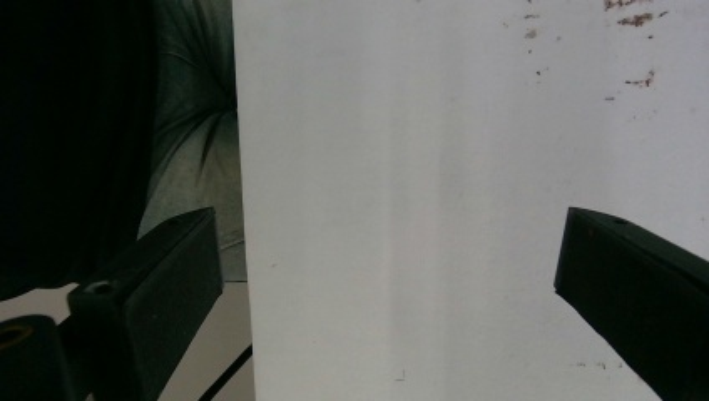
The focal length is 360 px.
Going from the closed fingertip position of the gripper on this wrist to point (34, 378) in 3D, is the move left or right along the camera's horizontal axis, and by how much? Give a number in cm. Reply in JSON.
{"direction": "left", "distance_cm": 5.1}

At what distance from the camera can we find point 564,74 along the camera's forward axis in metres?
0.205

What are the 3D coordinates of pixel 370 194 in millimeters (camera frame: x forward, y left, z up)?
(226, -10, 3)

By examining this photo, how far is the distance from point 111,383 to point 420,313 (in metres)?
0.188

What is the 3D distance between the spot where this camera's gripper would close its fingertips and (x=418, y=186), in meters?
0.114

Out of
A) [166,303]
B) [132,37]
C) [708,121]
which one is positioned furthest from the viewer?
[132,37]

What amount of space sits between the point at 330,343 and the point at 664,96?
241mm

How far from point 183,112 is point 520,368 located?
371 millimetres

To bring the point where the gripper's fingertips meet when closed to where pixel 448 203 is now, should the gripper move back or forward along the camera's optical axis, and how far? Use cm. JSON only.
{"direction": "forward", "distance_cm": 10.7}

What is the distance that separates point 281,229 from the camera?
9.31 inches

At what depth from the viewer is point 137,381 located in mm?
61

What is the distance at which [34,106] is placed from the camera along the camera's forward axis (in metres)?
0.269

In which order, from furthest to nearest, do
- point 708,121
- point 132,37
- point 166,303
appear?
point 132,37, point 708,121, point 166,303

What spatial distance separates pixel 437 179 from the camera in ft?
0.720

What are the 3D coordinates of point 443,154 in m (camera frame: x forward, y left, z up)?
(0.218, -0.054, 0.027)

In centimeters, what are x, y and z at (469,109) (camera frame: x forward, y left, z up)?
(21.4, -6.8, 5.4)

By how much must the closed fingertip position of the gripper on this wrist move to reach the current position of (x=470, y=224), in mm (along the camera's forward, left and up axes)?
(105, -61, -8)

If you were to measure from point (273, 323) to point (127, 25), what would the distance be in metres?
0.298

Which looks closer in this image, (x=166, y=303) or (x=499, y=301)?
(x=166, y=303)

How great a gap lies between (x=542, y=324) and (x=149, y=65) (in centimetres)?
38.7

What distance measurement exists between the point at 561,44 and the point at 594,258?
0.171m

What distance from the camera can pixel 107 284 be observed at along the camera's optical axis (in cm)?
6.0

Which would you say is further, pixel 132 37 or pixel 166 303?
pixel 132 37

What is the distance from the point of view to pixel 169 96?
1.181 feet

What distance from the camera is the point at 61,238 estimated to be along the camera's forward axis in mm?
304

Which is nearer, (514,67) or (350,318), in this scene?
(514,67)

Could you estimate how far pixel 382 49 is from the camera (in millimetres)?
221
